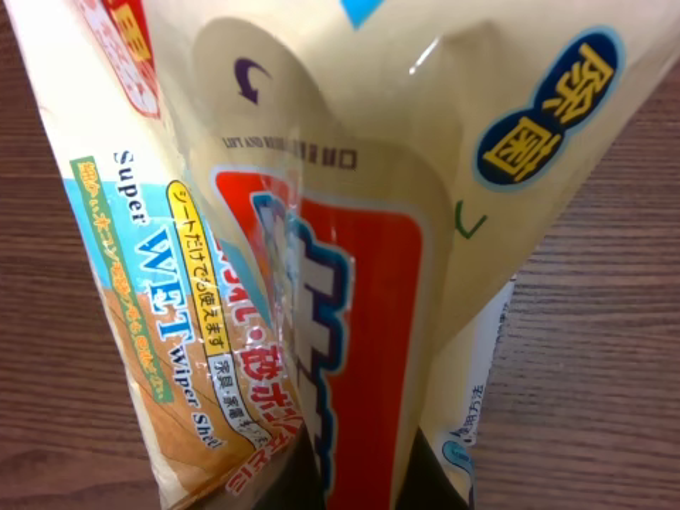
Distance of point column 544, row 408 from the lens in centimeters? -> about 19 cm
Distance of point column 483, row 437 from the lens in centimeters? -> about 19 cm
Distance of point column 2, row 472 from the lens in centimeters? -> about 23 cm
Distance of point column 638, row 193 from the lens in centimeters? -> about 19 cm
